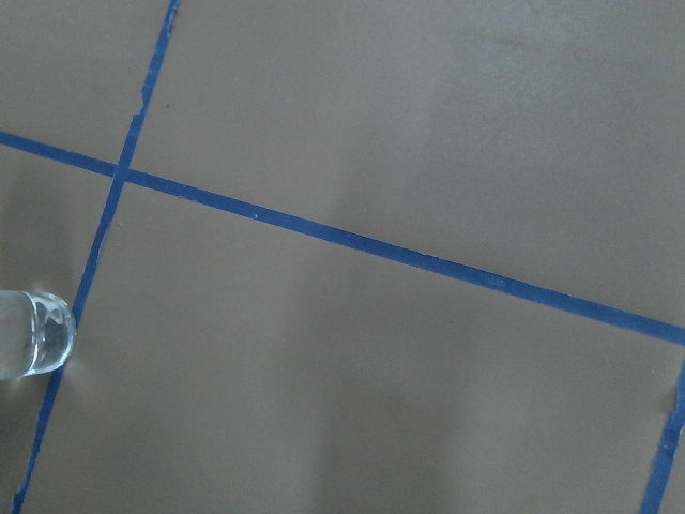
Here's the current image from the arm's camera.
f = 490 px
**How much distance separates the camera from the spot at [236, 86]? [cm]**
roughly 35.7 cm

**If you measured from the camera, would the spot at [626, 450] or the spot at [237, 396] be closer?**
the spot at [626, 450]

**Report the depth value at the spot at [424, 40]. [cm]**
roughly 33.3 cm

**depth from camera for the spot at [141, 49]
[cm]**
roughly 37.4 cm

**Estimate the distance that separates the spot at [424, 40] and the spot at [236, 86]. [cm]**
roughly 13.6 cm

**The spot at [361, 59] — depth? [cm]**
roughly 34.0 cm

**Estimate the real-world distance between the spot at [626, 450] and the spot at [141, 49]. [cm]**
roughly 42.8 cm

**For the log: distance between the spot at [361, 59] and the spot at [237, 396]? [cm]**
roughly 24.7 cm

